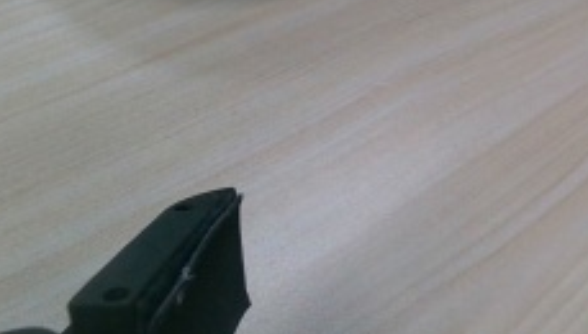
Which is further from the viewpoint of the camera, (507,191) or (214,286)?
(507,191)

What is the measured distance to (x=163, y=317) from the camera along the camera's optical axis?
72 millimetres

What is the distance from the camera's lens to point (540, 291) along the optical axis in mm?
152

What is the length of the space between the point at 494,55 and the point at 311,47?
68mm

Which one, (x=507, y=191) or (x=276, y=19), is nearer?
(x=507, y=191)

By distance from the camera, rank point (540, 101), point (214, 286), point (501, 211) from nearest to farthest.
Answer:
point (214, 286) < point (501, 211) < point (540, 101)

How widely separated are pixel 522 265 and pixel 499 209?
0.02 m

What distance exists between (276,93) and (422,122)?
48 millimetres

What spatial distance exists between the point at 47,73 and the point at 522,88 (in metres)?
0.15

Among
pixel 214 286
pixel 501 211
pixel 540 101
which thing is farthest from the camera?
pixel 540 101

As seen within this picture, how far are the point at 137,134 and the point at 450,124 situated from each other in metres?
0.10

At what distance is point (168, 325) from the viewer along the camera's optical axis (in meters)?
0.07

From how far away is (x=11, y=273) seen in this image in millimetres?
146

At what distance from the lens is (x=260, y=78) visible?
18.4 cm

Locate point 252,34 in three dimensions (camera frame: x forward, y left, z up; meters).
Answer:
(0.193, 0.013, 0.044)

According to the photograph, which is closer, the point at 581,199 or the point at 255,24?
the point at 581,199

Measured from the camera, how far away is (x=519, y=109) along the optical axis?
187 millimetres

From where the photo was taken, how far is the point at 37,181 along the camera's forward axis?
0.525ft

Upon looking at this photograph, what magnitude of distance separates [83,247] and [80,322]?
0.284 feet

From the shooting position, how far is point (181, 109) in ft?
0.58

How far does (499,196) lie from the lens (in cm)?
16.7

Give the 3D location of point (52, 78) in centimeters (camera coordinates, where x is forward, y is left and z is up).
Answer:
(17.8, 6.9, 2.6)

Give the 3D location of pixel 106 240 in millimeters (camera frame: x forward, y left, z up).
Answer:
(152, 47, -19)
